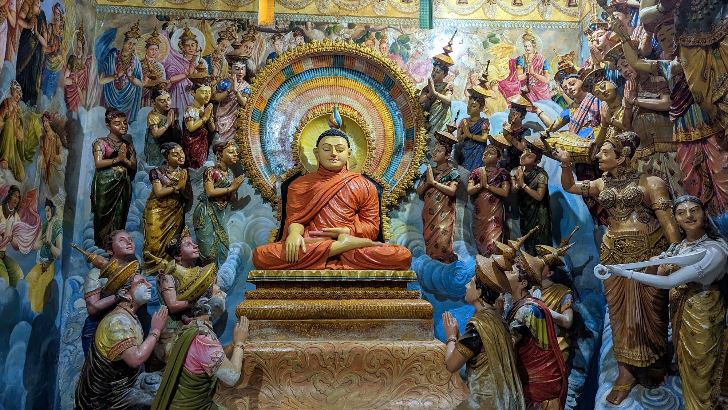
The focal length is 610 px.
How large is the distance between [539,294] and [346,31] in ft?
13.1

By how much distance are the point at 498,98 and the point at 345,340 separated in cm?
386

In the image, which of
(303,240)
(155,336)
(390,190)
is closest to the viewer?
(155,336)

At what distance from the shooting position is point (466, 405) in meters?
4.29

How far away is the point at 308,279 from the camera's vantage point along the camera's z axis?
225 inches

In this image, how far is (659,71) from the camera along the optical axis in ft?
17.8

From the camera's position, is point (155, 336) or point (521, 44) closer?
point (155, 336)

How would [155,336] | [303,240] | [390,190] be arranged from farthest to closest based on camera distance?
1. [390,190]
2. [303,240]
3. [155,336]

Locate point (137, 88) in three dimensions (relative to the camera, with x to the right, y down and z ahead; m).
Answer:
(-2.75, -1.41, 7.41)

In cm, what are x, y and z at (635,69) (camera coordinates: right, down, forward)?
(247, -123, 555)

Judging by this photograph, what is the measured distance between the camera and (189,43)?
7.55m

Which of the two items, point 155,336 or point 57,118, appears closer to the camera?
point 155,336

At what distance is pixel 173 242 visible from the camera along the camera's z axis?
20.7 feet

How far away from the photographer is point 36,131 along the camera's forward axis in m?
6.17

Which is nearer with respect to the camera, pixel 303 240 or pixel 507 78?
pixel 303 240

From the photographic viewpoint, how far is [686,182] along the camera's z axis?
5.20 meters

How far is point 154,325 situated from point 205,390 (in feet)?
3.40

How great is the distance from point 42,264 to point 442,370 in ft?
13.7

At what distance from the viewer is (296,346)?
5121mm

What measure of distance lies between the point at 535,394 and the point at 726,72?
2.82 metres

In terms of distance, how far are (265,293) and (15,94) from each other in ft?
9.91

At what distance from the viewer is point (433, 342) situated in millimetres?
5352

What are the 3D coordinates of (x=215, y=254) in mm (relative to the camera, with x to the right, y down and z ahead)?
(-1673, 553, 6875)
